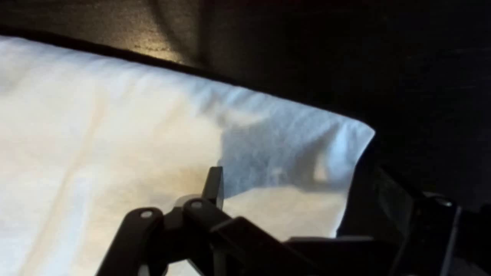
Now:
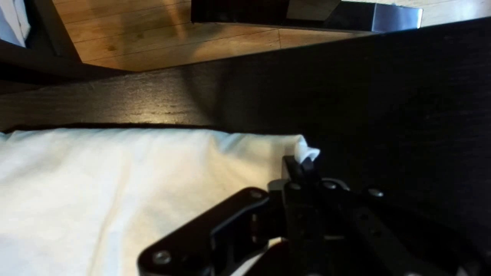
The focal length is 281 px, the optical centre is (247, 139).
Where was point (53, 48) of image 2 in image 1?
out of view
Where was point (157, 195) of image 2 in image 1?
[76, 150]
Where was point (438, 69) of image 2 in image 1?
out of view
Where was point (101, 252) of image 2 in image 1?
[25, 209]
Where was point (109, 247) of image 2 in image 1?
[33, 204]
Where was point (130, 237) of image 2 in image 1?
[53, 194]
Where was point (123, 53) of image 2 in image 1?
out of view
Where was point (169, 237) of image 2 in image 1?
on the gripper
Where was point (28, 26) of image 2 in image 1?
out of view
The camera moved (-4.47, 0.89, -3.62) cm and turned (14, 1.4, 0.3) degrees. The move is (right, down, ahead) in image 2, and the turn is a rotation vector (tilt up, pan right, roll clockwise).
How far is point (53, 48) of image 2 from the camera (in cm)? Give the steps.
Same point in image 1: out of view, so can't triangulate
Depth ≈ 51.4 cm
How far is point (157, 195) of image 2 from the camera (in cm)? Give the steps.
Same point in image 1: (76, 150)
Lens distortion: small
Without the rotation = (76, 150) rotated by (-14, -1.4, -0.3) degrees = (59, 223)
Shift in x = 59 − 157 = -98 px
Pixels from centre = 59 − 247 = -188 px
Depth = (focal length × move right − pixels from centre × move ahead) / shift = (281 × (-4.47) − (-188) × (-3.62)) / (-98) = (-1256.07 − 680.56) / (-98) = -1936.63 / (-98) = 19.8 cm
